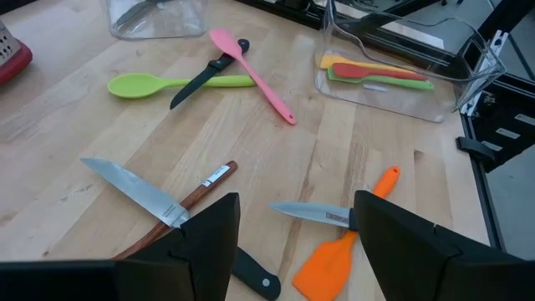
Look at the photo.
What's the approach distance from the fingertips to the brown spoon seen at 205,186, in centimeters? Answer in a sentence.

In the pointing direction, the distance still to close between the jaws and the brown spoon seen at 205,186 is 15.1 centimeters.

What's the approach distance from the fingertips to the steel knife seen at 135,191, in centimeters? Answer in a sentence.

In the pointing direction, the distance still to close between the jaws and the steel knife seen at 135,191 is 12.3 centimeters.

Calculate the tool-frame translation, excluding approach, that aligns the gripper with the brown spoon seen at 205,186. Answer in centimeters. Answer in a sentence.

To center the brown spoon seen at 205,186 on the tool axis, the gripper moves 7.6 centimeters to the left and 7.0 centimeters down.

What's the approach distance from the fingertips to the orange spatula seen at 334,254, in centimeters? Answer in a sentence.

In the pointing direction, the distance still to close between the jaws and the orange spatula seen at 334,254 is 11.6 centimeters.

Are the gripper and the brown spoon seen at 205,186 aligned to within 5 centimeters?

no

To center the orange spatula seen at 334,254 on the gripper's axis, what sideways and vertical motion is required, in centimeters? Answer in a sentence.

In the end effector's frame, pointing the fingers straight at the orange spatula seen at 334,254 calls for a shift of 5.2 centimeters to the right and 12.6 centimeters down.

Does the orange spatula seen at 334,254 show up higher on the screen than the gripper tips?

No.

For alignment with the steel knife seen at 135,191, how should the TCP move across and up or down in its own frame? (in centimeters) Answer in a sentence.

The sideways and vertical offset from the gripper's axis to the steel knife seen at 135,191 is 13.4 centimeters to the left and 6.2 centimeters down.

